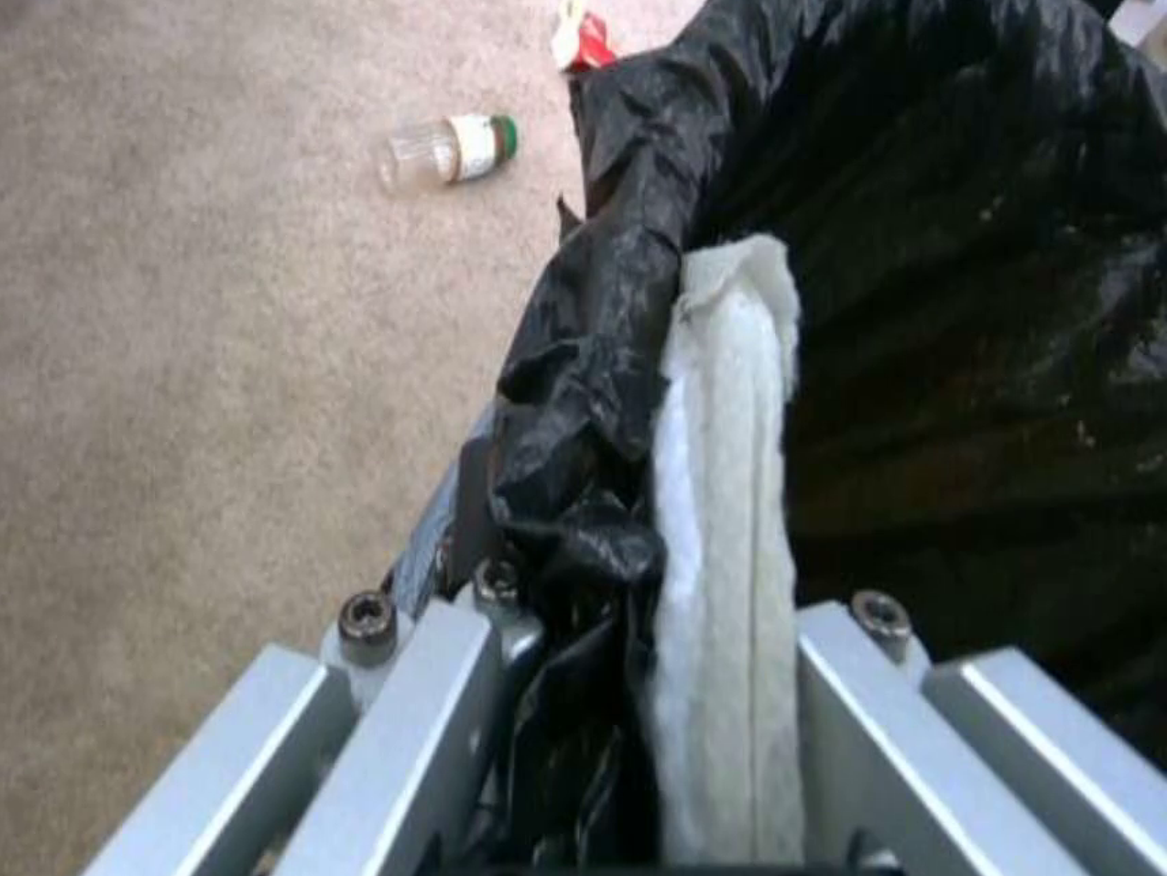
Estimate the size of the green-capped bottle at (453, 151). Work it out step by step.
Real span ≈ 16.2 cm
Edges: (378, 166), (517, 139)
Span in pixels = sqrt((517 - 378)^2 + (166 - 139)^2) = 142 px
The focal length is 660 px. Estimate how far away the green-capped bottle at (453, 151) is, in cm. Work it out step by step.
Distance from the camera = focal length * real span / span in pixels = 660 * 16.2 / 142 = 75.3 cm
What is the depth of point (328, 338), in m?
0.61
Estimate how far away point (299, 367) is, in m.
0.58
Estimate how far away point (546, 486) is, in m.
0.10
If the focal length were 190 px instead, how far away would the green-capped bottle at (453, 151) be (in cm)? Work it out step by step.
Distance from the camera = focal length * real span / span in pixels = 190 * 16.2 / 142 = 21.7 cm
